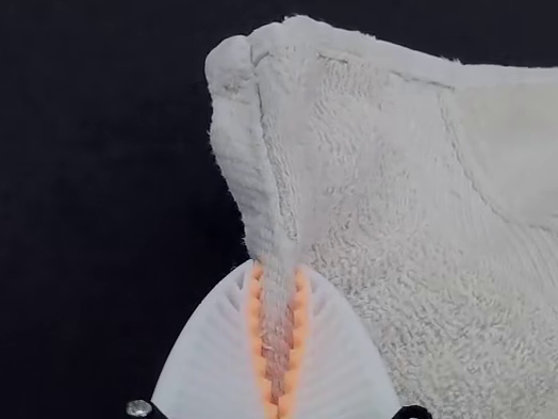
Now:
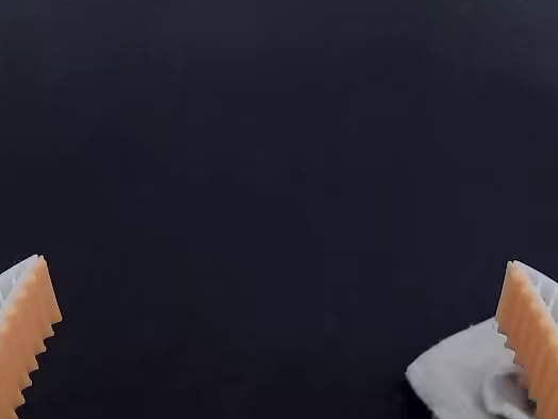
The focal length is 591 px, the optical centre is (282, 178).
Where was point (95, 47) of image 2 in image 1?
out of view
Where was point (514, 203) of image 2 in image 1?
out of view
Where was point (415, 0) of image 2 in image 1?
out of view
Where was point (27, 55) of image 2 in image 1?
out of view
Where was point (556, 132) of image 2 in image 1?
out of view
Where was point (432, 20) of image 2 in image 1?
out of view
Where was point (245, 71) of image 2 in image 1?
out of view
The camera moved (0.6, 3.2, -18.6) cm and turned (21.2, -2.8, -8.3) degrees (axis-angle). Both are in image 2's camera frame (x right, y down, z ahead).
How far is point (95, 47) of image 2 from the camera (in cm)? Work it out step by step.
In image 1: out of view, so can't triangulate
Estimated depth ≈ 44.5 cm
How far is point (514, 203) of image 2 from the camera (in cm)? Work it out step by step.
In image 1: out of view, so can't triangulate
Estimated depth ≈ 42.4 cm
